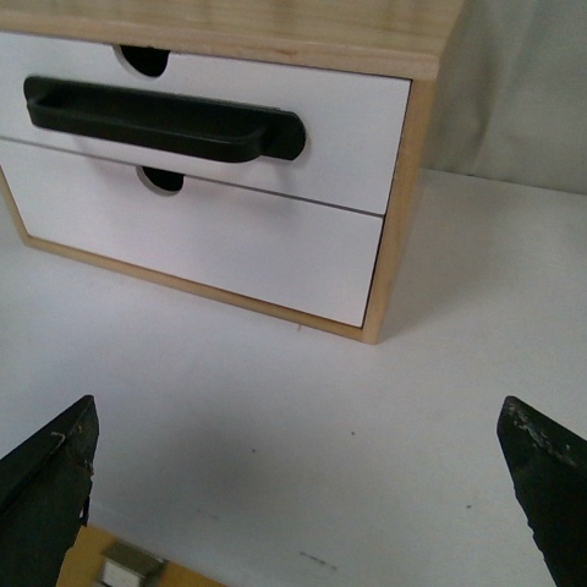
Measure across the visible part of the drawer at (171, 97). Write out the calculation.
Real span ≈ 7.3 cm
Endpoints: (162, 168), (177, 54)
Span in the image = √((177 - 162)² + (168 - 54)²) = 115 px
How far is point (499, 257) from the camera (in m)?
0.458
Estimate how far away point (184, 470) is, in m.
0.307
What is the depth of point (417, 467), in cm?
30.6
